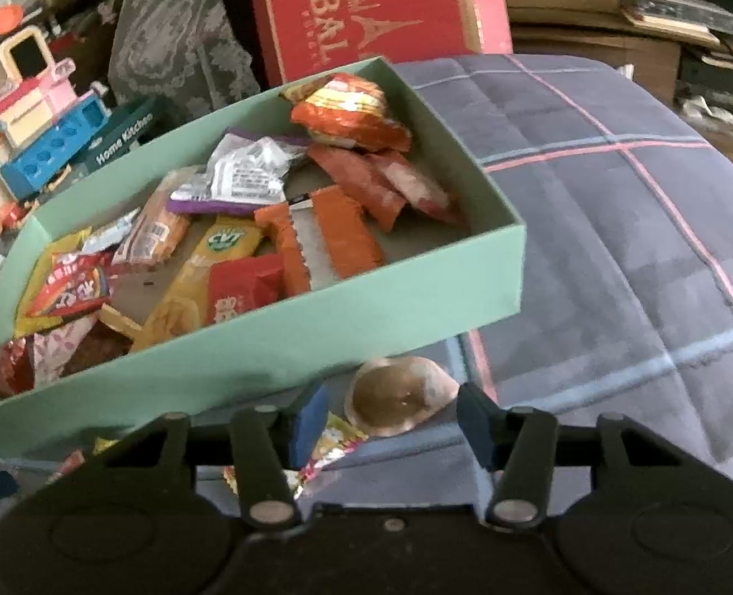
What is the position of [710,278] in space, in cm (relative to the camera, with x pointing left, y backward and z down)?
(-18.8, -16.9, -1.0)

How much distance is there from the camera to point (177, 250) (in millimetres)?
278

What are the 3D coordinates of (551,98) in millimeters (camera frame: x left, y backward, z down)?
(-161, -310, -176)

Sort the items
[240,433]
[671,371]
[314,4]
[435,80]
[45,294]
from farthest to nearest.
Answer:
1. [314,4]
2. [435,80]
3. [45,294]
4. [671,371]
5. [240,433]

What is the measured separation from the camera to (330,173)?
265 millimetres

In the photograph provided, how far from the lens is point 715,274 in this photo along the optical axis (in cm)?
17.0

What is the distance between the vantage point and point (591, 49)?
1.536ft

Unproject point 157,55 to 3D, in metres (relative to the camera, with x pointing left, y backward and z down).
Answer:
(0.522, -0.794, -0.584)

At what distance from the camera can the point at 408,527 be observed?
0.175 feet

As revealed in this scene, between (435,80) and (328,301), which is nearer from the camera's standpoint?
(328,301)

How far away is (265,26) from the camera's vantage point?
0.483 m

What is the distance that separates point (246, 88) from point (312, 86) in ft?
2.129

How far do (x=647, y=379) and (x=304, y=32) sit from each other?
553 mm

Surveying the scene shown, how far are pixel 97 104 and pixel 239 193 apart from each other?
85.1 cm

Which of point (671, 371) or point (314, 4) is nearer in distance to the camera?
point (671, 371)

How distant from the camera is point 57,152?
2.200ft

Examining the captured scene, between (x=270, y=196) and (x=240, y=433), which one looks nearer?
(x=240, y=433)

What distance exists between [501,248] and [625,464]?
0.108m

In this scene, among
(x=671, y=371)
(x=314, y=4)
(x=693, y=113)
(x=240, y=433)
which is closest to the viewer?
(x=240, y=433)

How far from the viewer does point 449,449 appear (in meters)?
0.160

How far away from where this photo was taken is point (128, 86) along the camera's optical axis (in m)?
0.885

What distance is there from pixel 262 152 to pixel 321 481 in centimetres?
21.8

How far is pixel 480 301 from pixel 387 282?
4.8 cm
